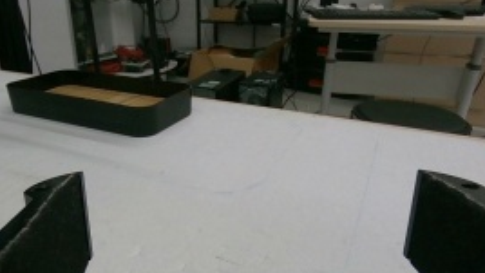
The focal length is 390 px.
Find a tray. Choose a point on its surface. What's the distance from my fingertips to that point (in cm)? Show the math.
Where the fingertips would meet: at (236, 199), depth: about 11.2 cm
Tray: at (95, 116), depth: about 38.7 cm
Ahead = object depth - fingertip depth = 38.7 - 11.2 = 27.5 cm
Right of the fingertips: about -11.8 cm
Down from the fingertips: about -6.6 cm
Total distance = sqrt(ahead^2 + right^2 + down^2) = sqrt(27.5^2 + (-11.8)^2 + (-6.6)^2) = 30.6 cm
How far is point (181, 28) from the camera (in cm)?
330.1
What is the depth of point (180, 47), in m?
3.38
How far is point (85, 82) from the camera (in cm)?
50.1
